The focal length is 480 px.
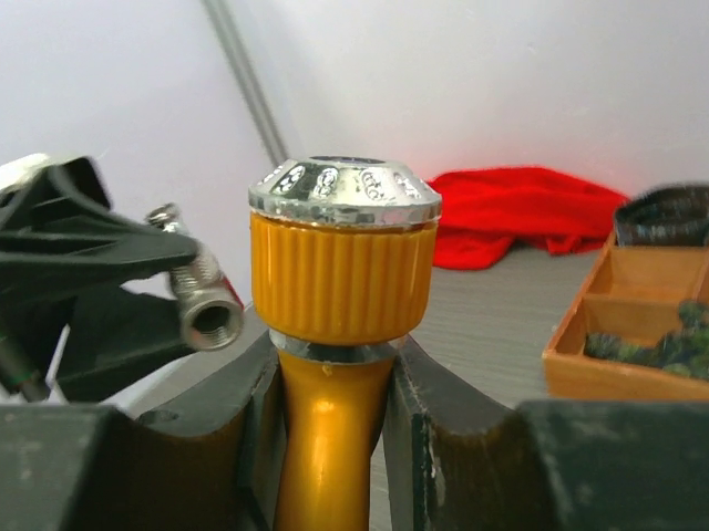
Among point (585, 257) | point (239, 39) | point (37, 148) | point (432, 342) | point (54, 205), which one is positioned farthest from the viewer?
point (239, 39)

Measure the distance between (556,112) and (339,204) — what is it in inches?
23.75

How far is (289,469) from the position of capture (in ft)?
0.310

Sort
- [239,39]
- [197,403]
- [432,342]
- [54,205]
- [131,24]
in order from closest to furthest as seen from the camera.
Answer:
[197,403] → [54,205] → [432,342] → [131,24] → [239,39]

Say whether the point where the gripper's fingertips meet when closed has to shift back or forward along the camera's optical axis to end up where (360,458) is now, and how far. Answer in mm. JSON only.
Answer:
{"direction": "back", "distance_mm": 54}

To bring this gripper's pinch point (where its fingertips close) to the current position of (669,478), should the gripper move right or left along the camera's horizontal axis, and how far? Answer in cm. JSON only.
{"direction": "right", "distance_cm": 2.6}

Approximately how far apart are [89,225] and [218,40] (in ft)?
2.352

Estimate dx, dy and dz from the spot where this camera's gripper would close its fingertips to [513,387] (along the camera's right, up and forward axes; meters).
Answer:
(0.151, -0.092, 0.288)

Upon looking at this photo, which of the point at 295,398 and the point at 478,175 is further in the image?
the point at 478,175

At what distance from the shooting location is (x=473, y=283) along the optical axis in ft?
2.002

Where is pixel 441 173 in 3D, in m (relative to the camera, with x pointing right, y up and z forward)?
(0.133, 0.142, 0.739)

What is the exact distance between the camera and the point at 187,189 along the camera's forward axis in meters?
0.780

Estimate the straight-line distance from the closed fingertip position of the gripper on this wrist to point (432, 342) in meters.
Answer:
0.404

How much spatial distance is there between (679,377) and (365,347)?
1.092 feet

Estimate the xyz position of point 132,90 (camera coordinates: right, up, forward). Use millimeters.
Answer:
(-332, 263, 709)

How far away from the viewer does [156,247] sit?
19.4 centimetres

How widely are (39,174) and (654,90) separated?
58.6 cm

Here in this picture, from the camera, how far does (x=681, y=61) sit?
50.2 cm

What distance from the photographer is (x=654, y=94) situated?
1.741 ft

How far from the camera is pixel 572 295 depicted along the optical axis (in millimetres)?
523

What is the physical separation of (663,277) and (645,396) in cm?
16.3

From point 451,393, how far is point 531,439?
0.172 feet

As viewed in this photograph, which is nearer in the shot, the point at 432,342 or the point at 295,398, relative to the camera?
the point at 295,398

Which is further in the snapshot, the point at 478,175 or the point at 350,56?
the point at 350,56

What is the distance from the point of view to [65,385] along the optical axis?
0.205m

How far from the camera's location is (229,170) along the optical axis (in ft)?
2.759

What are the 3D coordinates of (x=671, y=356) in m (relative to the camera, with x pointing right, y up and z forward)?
(0.225, -0.065, 0.340)
